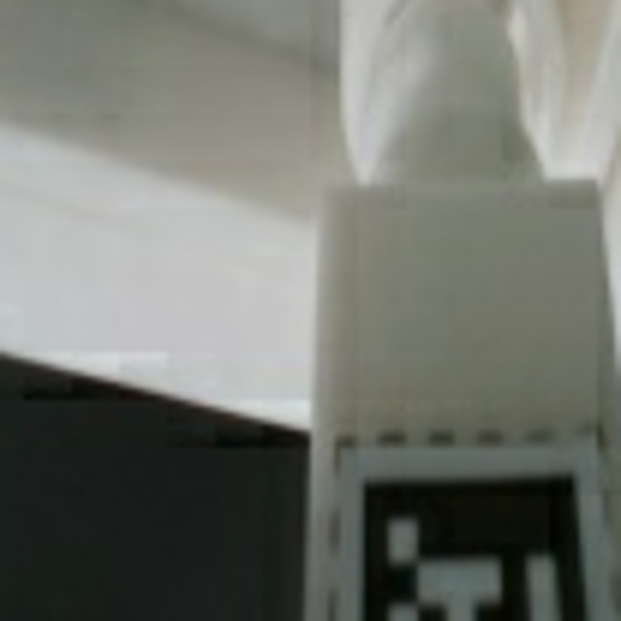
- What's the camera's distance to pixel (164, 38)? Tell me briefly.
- I'd say 159 millimetres.
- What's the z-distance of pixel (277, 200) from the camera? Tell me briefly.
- It's about 148 millimetres away.
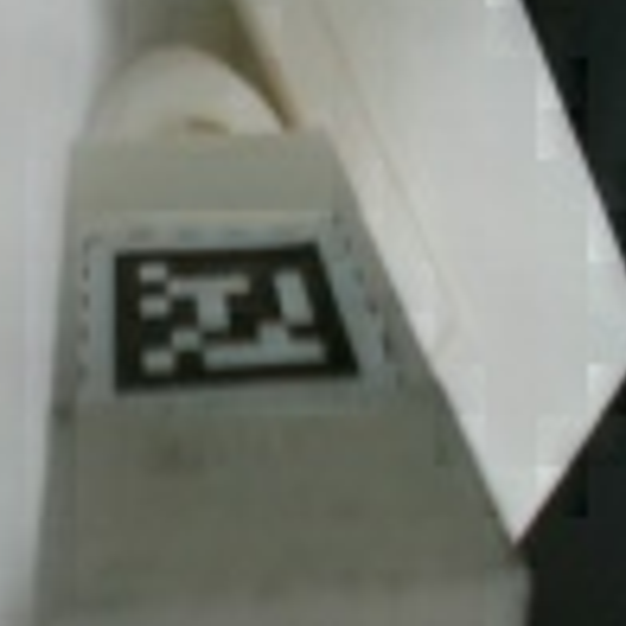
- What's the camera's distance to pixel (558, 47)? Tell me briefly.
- I'd say 168 millimetres.
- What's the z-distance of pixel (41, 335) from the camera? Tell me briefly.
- It's about 151 millimetres away.
